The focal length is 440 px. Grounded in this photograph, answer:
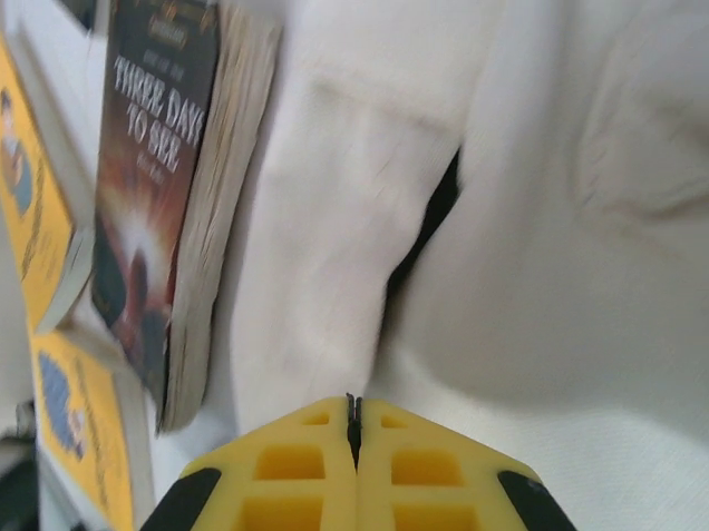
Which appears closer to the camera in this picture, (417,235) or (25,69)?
(417,235)

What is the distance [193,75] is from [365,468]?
17.5 centimetres

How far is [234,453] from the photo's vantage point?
0.07 metres

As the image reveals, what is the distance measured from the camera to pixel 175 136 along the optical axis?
0.20 m

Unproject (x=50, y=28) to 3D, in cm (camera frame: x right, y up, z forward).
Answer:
(-22.0, 17.2, 31.3)

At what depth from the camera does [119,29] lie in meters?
0.23

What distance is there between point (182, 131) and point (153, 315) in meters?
0.10

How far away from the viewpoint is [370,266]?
143 mm

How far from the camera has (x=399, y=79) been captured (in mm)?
130

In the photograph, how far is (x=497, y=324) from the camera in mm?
121

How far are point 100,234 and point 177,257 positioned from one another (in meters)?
0.13

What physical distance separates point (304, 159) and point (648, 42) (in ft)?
0.34

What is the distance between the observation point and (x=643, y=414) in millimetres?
104

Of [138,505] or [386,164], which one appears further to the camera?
[138,505]

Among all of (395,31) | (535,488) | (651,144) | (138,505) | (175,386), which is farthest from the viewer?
(138,505)

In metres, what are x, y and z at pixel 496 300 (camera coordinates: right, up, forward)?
(0.039, -0.009, 0.119)

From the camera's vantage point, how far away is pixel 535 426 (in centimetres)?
12.1

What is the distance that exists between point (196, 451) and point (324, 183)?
0.632 ft

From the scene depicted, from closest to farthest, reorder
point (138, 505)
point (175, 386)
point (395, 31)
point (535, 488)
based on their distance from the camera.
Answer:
point (535, 488), point (395, 31), point (175, 386), point (138, 505)

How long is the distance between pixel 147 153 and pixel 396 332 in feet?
0.54

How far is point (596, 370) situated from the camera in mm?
109

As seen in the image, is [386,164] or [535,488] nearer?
[535,488]

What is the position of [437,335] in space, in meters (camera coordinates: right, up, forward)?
(0.025, -0.021, 0.133)
